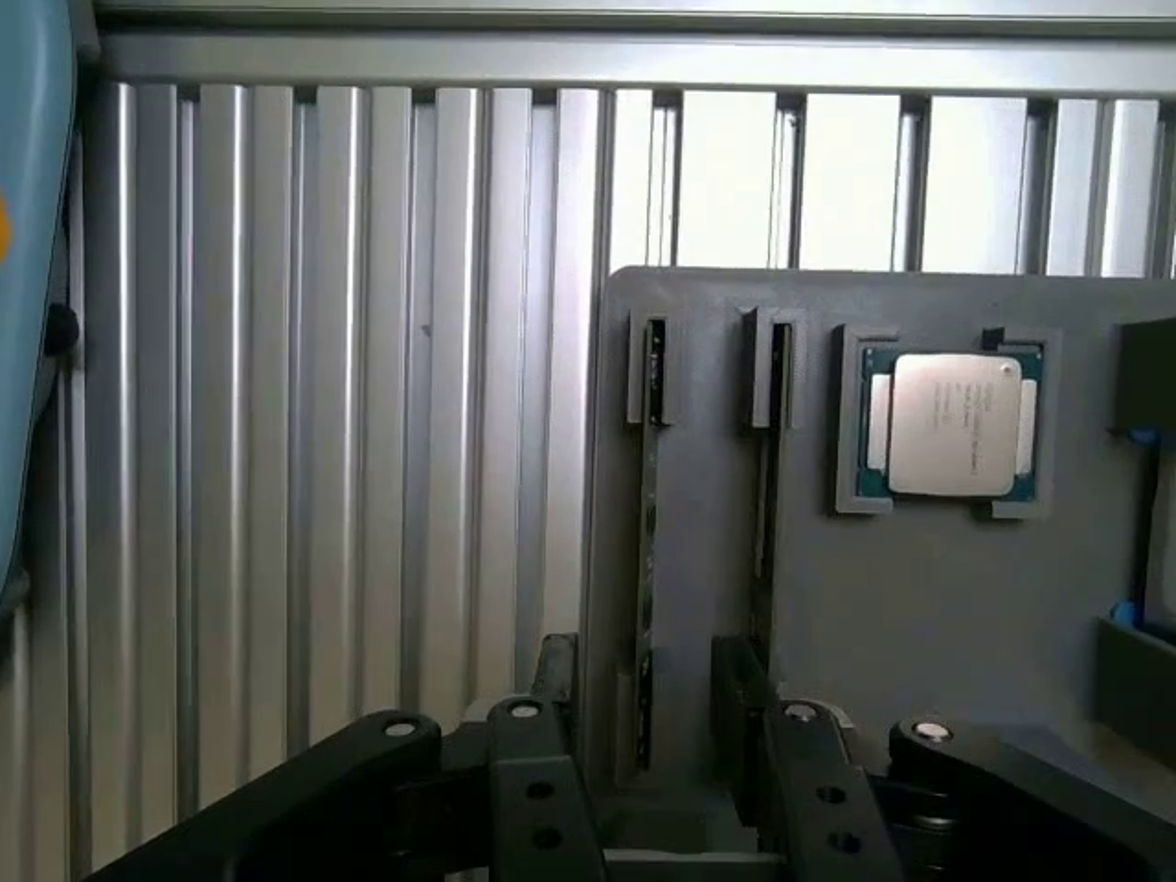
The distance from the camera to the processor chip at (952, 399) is 8.4 in.
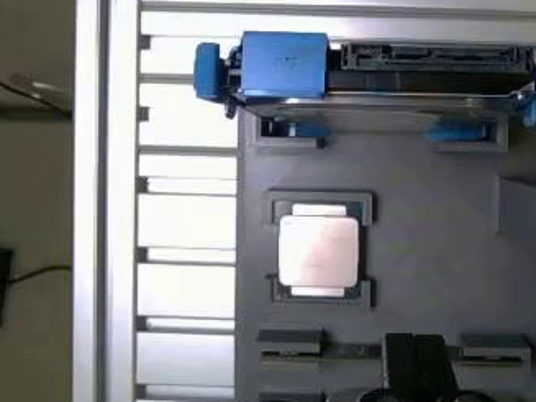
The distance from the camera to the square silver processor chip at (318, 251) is 13.5 in.
